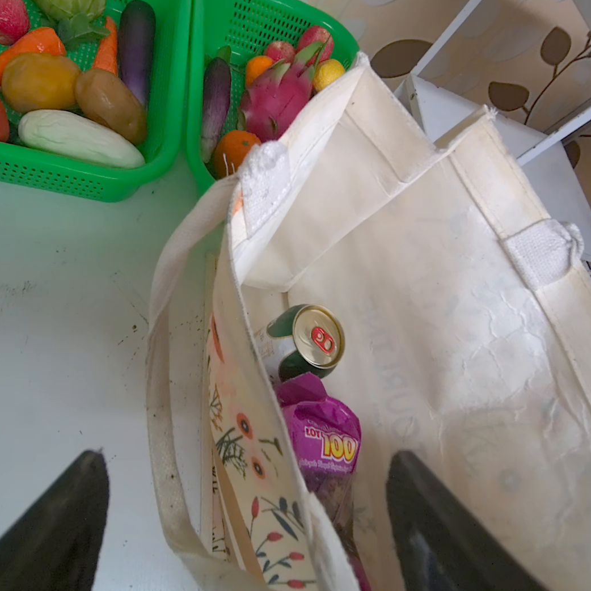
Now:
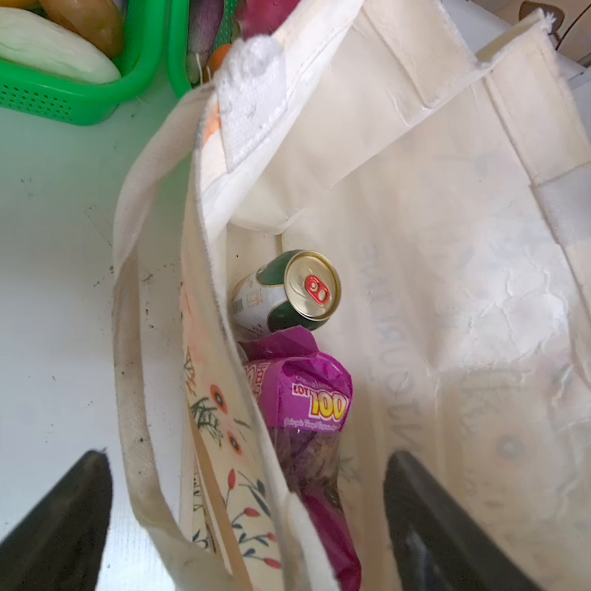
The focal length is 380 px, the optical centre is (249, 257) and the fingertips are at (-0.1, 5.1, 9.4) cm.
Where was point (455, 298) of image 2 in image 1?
[447, 342]
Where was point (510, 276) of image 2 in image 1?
[492, 319]
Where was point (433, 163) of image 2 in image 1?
[415, 224]
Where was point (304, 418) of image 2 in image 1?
[317, 459]
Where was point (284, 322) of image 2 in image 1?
[294, 371]
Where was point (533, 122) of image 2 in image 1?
[492, 189]
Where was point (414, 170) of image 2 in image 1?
[400, 231]
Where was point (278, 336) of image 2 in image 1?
[289, 384]
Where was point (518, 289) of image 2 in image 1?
[500, 331]
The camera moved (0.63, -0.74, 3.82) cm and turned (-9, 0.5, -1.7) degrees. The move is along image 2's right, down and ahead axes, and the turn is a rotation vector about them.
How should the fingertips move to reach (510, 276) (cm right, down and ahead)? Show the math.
Same point in image 1: (492, 319)
Lens distortion: small
Corrected for the turn = (492, 319) rotated by (9, -0.5, 1.7) degrees = (483, 266)
Parallax in x = 483 - 510 = -27 px
Pixels from centre = 483 - 249 = 234 px
Depth = (focal length * move right - pixels from centre * move ahead) / parallax = (380 * 0.63 - 234 * 3.82) / (-27) = (239.4 - 893.88) / (-27) = -654.48 / (-27) = 24.2 cm
Right of the camera = (x - centre x) * depth / focal length = (510 - 249) * 24.2 / 380 = 16.6 cm
Down from the camera = (y - centre y) * depth / focal length = (276 - 257) * 24.2 / 380 = 1.2 cm
From the fingertips = (right, down, depth) - fingertips = (16.6, 1.2, 24.2) - (-0.1, 5.1, 9.4) = (16.7, -3.9, 14.8) cm
Is that point where the fingertips would close? no
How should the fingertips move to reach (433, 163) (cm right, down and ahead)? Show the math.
Same point in image 1: (415, 224)
Lens distortion: small
Corrected for the turn = (415, 224) rotated by (9, -0.5, 1.7) degrees = (417, 168)
Parallax in x = 417 - 433 = -16 px
Pixels from centre = 417 - 249 = 168 px
Depth = (focal length * move right - pixels from centre * move ahead) / parallax = (380 * 0.63 - 168 * 3.82) / (-16) = (239.4 - 641.76) / (-16) = -402.36 / (-16) = 25.1 cm
Right of the camera ~ 12.2 cm
Down from the camera ~ -5.9 cm
From the fingertips = (right, down, depth) - fingertips = (12.2, -5.9, 25.1) - (-0.1, 5.1, 9.4) = (12.3, -11.0, 15.7) cm
Is that point where the fingertips would close? no
